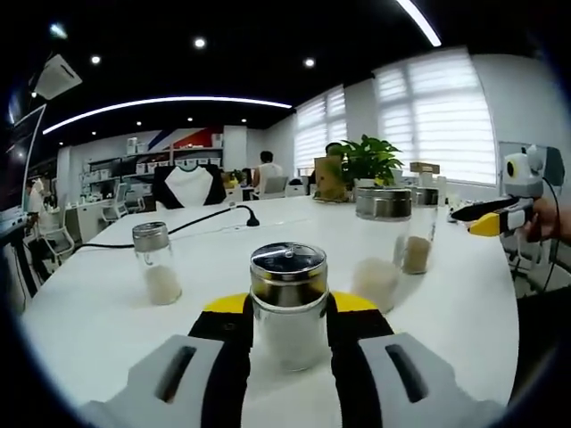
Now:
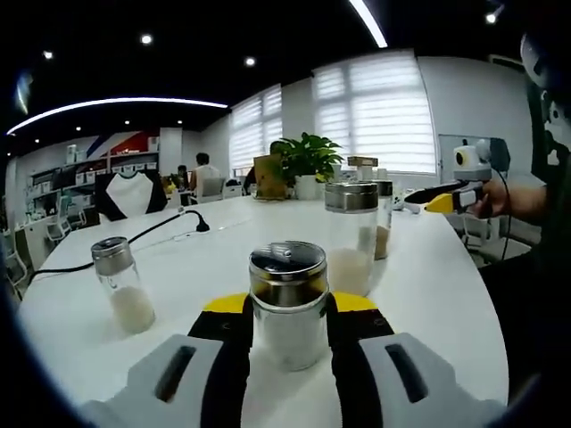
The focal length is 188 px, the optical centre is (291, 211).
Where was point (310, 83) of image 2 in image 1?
[372, 84]
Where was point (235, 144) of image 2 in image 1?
[299, 144]
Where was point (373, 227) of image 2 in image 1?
[404, 238]
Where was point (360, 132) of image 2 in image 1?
[423, 136]
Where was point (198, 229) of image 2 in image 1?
[248, 224]
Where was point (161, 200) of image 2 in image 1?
[220, 193]
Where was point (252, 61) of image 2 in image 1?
[311, 62]
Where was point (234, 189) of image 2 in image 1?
[296, 188]
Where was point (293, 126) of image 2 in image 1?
[357, 128]
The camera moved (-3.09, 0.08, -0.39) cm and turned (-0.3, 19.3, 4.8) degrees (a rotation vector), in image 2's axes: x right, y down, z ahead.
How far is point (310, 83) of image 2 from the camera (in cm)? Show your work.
In image 1: (372, 84)
Lens distortion: too large to triangulate
Depth ~ 249.1 cm
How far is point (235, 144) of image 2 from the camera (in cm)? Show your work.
In image 1: (299, 144)
Lens distortion: small
Corrected for the turn = (299, 144) rotated by (0.3, -19.3, -4.8) degrees = (228, 142)
Shift in x = 228 - 235 = -7 px, too small to triangulate
Depth ~ 397.2 cm
